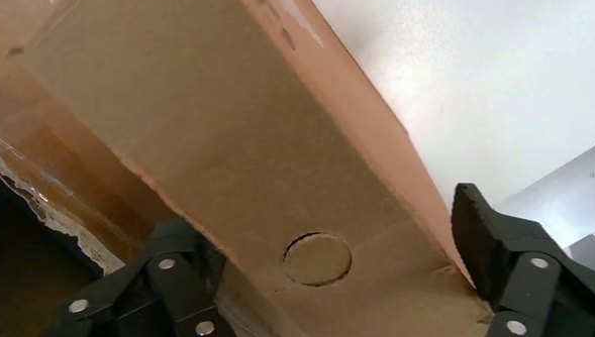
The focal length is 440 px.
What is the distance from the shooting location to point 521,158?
1.168ft

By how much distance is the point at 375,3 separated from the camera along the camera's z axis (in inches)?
11.96

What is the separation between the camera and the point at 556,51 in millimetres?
319

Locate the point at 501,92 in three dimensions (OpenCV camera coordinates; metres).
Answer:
(0.155, -0.058, 0.331)

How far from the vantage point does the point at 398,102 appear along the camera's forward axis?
13.02 inches

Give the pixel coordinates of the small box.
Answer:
[264, 138]

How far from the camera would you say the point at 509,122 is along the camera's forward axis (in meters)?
0.342

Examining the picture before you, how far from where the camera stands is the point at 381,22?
1.012ft

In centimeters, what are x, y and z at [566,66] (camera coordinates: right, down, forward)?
(20.0, -7.6, 32.3)

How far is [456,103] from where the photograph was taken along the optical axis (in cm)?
33.5

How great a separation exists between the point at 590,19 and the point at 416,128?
142 millimetres

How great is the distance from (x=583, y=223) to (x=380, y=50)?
753mm

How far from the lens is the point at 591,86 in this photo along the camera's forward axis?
0.331 metres
